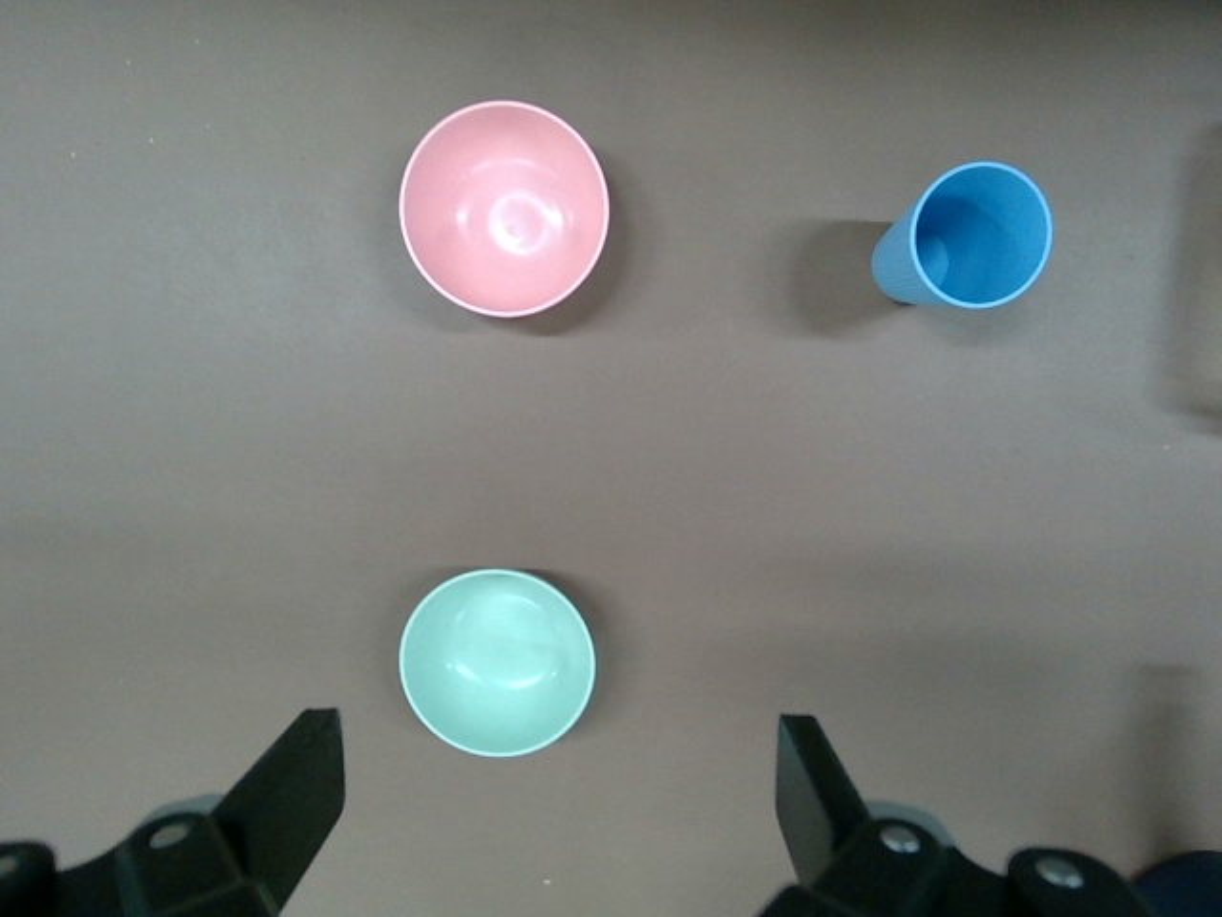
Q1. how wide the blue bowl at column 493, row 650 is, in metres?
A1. The blue bowl at column 493, row 650: about 0.14 metres.

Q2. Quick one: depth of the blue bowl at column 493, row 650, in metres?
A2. The depth is 0.55 metres.

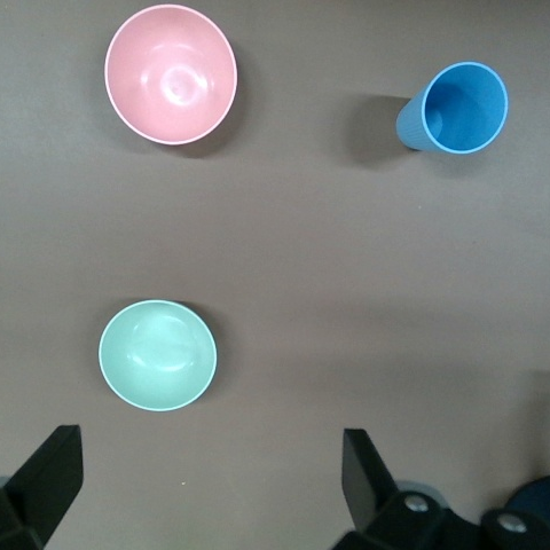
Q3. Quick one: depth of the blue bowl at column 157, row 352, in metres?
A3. The depth is 0.55 metres.

